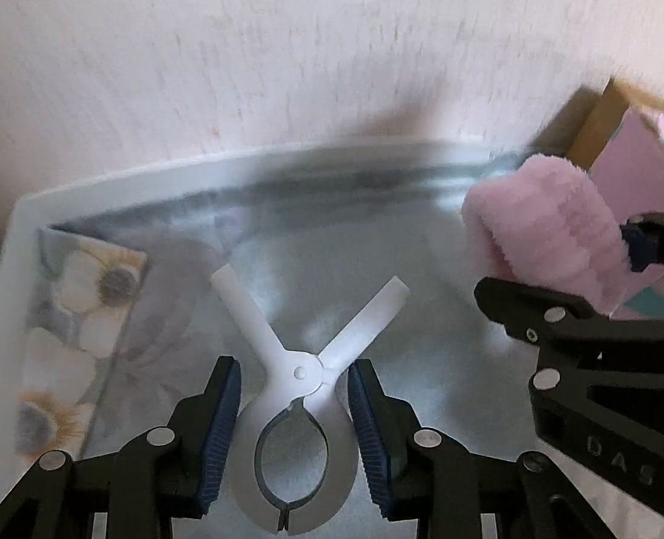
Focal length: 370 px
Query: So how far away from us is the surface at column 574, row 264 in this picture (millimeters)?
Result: about 133 millimeters
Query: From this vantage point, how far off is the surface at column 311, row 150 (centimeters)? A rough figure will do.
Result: about 23 centimeters
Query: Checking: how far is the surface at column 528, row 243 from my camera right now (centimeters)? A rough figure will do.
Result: about 14 centimeters
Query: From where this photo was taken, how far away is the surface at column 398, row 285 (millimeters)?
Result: about 136 millimeters
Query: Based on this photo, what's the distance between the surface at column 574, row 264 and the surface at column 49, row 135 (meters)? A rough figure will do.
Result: about 0.29 meters
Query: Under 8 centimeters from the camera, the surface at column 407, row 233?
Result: no
